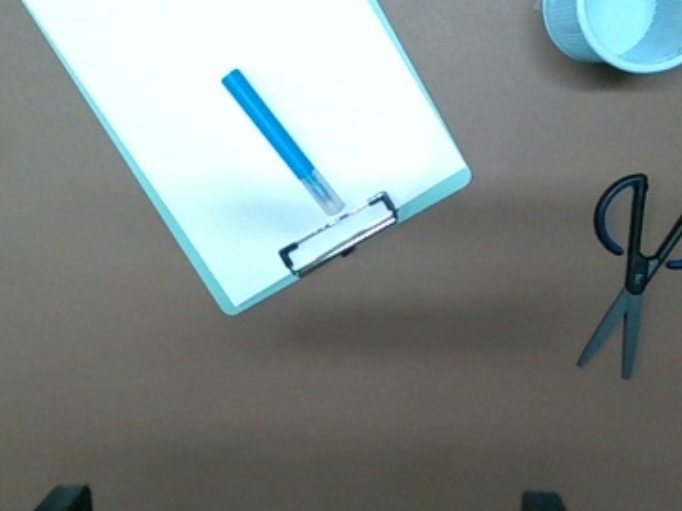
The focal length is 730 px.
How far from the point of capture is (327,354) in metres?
0.587

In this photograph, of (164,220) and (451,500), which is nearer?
(164,220)

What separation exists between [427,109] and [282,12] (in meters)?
0.127

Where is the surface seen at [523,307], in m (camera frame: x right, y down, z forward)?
(0.144, 0.041, 0.571)

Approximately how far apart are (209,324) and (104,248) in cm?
10.1

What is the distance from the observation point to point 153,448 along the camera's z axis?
24.18 inches

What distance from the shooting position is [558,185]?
1.795ft

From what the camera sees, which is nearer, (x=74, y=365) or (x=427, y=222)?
(x=427, y=222)

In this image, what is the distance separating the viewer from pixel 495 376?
586 mm

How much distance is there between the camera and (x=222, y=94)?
1.770 feet

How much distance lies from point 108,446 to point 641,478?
1.470ft

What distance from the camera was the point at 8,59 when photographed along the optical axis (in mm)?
542

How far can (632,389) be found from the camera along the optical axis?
584 mm

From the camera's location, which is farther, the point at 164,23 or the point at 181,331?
the point at 181,331

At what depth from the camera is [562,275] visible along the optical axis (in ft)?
1.849

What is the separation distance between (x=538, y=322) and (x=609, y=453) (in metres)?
0.132

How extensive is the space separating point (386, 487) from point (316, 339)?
0.473 feet

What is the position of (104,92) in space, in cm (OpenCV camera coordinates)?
(-17.6, -12.1, 54.3)

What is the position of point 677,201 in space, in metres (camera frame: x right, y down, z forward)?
(0.257, -0.041, 0.546)

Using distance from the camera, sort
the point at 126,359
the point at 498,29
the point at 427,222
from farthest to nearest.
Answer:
the point at 126,359 > the point at 427,222 > the point at 498,29

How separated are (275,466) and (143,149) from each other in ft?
0.922

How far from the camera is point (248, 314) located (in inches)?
22.92

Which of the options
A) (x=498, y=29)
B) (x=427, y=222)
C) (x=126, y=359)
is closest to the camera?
(x=498, y=29)
